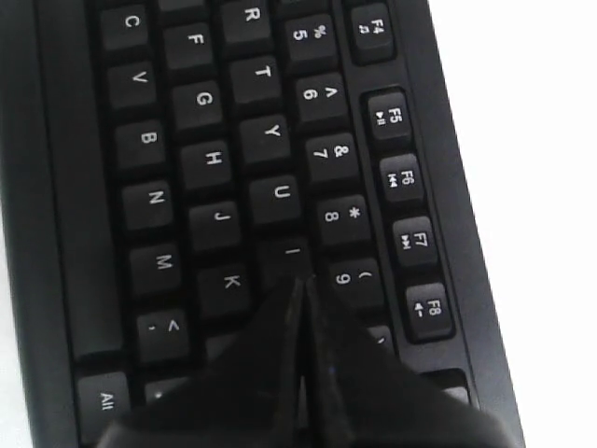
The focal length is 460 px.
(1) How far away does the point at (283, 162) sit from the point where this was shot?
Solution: 0.137 metres.
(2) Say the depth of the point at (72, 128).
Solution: I'd say 0.141 metres.
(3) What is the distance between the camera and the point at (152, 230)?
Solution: I'd say 0.134 metres.
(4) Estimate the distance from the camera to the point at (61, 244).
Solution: 0.136 metres, roughly.
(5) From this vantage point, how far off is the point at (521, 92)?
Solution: The point at (521, 92) sits about 0.150 metres away.
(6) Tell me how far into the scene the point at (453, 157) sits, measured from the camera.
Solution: The point at (453, 157) sits about 0.137 metres away.
